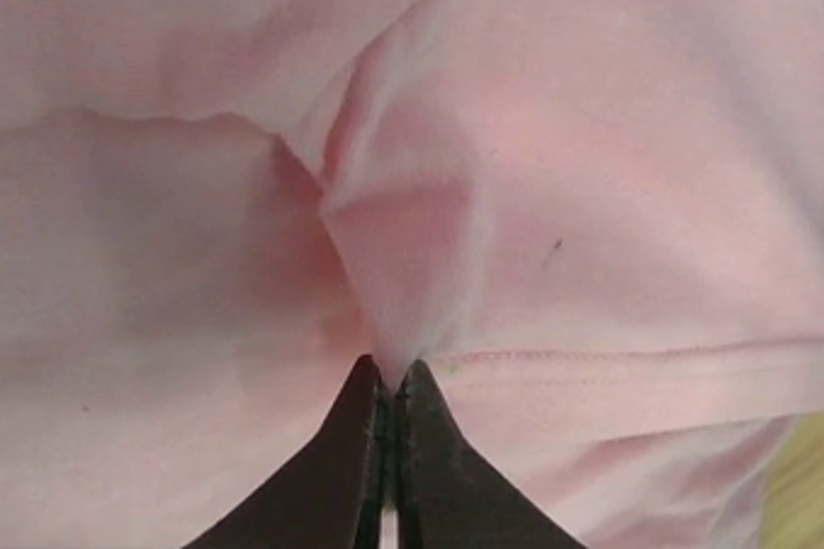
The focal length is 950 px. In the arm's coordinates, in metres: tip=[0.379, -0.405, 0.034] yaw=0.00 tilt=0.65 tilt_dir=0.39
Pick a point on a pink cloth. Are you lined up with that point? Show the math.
Pink cloth: at (120, 44)
Spot straight below the gripper: (335, 326)
Gap right in the picture ≈ -0.030 m
Gap up in the picture ≈ 0.059 m
Picture right, in the arm's axes = (cos(yaw), sin(yaw)) = (cos(0.00), sin(0.00)) = (1.000, 0.000)
Picture up, in the arm's axes = (-sin(yaw), cos(yaw)) = (0.000, 1.000)
Move = gap right × picture right + gap up × picture up = -0.030 × (1.000, 0.000) + 0.059 × (0.000, 1.000) = (-0.030, 0.059) m
Target = tip + move = (0.379, -0.405) + (-0.030, 0.059) = (0.349, -0.346) m
Distance to move = √((-0.030)² + 0.059²) = 0.066 m
Lined up (within 0.02 m)? 0.066 ≥ 0.02, so no
